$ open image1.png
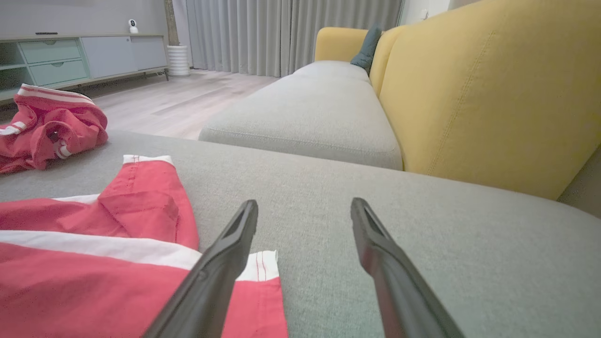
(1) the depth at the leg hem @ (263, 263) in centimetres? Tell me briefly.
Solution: About 19.2 cm from the camera.
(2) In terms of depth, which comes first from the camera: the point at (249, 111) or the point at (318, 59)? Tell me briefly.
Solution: the point at (249, 111)
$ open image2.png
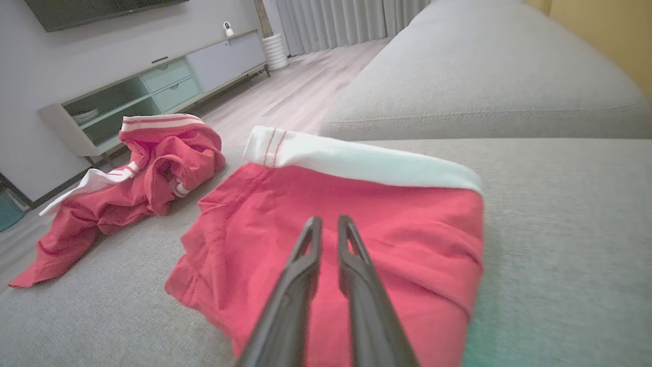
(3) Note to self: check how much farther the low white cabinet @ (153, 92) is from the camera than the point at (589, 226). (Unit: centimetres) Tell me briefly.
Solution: 170.4 cm.
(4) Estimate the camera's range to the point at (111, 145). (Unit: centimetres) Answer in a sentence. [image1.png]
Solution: The camera is 38.7 cm from the point at (111, 145).
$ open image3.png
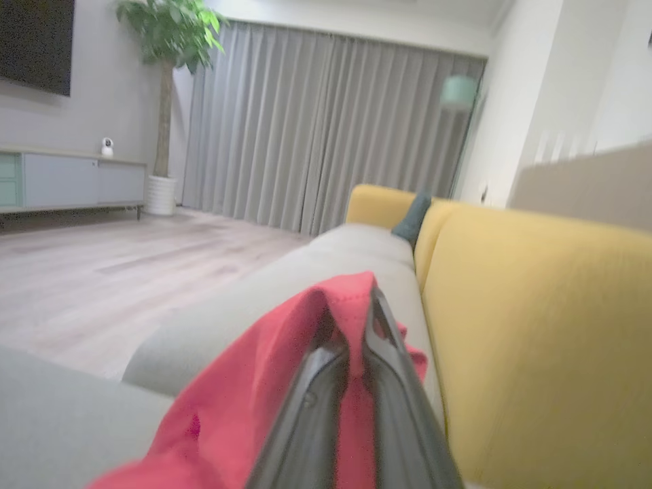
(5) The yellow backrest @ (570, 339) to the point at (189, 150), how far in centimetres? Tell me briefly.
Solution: roughly 428.0 cm
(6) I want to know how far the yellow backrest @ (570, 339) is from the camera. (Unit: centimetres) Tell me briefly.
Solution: About 36.9 cm from the camera.
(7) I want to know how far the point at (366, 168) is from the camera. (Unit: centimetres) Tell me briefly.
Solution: Somewhere near 368.9 cm.
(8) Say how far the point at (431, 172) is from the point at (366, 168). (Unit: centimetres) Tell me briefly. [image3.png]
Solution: Just about 69.8 cm.
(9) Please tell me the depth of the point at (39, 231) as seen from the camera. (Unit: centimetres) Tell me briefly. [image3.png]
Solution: 226.5 cm from the camera.
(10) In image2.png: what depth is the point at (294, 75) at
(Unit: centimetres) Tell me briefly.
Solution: About 265.9 cm from the camera.
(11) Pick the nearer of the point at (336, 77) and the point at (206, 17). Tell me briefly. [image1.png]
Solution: The point at (336, 77).
